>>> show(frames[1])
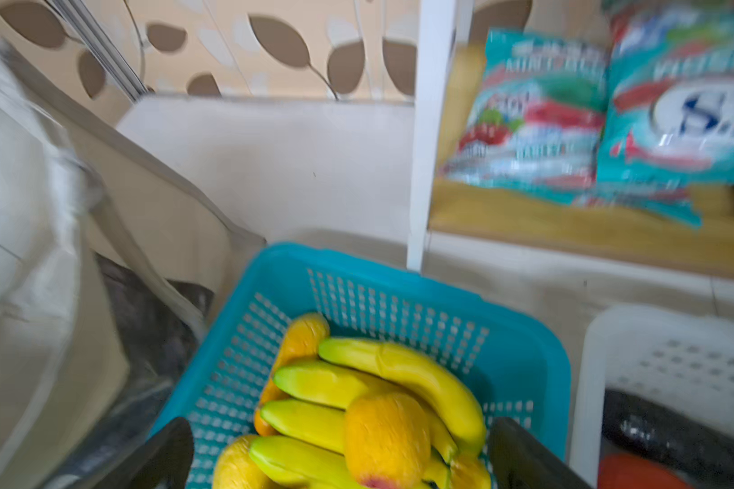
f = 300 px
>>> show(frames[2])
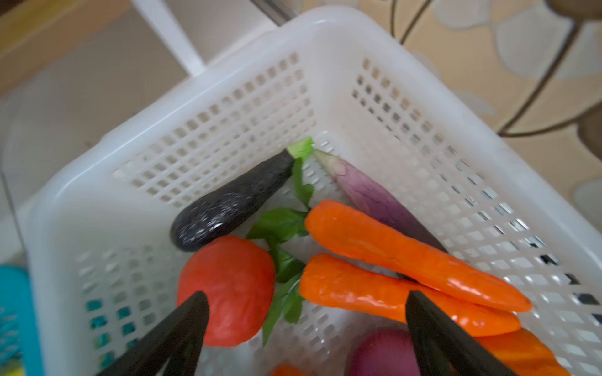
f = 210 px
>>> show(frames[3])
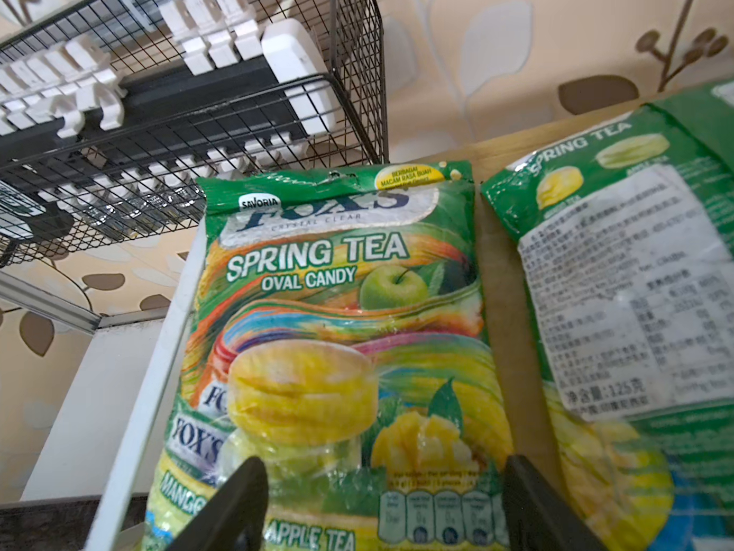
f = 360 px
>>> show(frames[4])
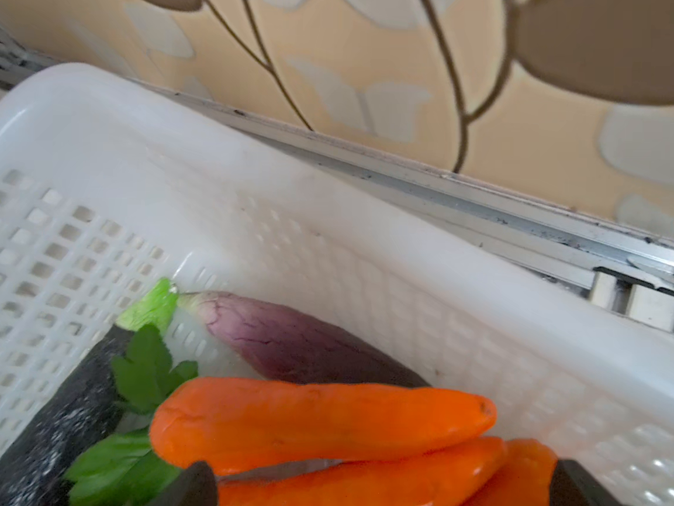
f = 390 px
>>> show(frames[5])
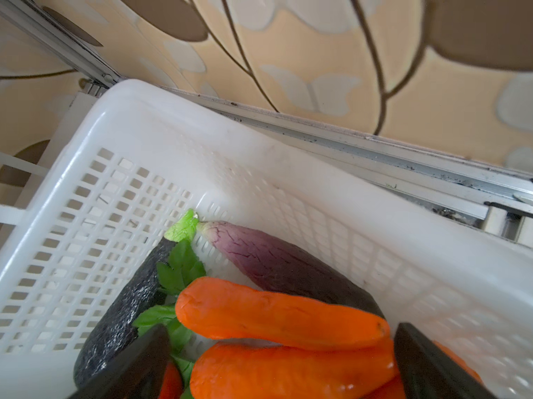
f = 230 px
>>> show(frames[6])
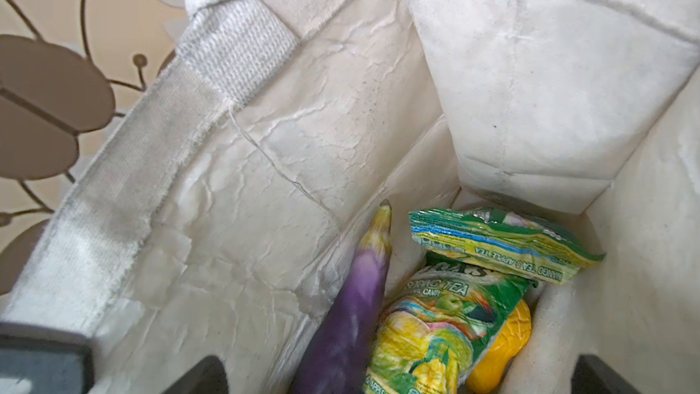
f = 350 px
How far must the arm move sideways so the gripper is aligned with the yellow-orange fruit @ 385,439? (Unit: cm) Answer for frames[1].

Right: 3.1 cm.

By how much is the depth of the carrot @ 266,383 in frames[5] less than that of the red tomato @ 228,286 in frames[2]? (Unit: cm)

2.3 cm.

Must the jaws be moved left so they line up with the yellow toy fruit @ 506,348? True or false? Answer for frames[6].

False.

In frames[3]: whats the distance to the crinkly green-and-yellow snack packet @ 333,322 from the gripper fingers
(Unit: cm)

4.8 cm.

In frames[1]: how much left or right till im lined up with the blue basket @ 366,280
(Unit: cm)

Right: 2.4 cm.

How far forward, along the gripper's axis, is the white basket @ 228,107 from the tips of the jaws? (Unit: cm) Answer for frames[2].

11.2 cm.

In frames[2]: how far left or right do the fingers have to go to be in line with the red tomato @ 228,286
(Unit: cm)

Left: 5.3 cm.

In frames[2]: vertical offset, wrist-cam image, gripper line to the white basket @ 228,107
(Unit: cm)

Up: 6.3 cm.

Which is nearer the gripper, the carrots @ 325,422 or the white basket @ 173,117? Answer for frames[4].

The carrots.

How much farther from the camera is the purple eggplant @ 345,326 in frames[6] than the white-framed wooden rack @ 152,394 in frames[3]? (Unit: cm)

10.8 cm.

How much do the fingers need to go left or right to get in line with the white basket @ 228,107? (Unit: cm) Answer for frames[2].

Left: 6.0 cm.

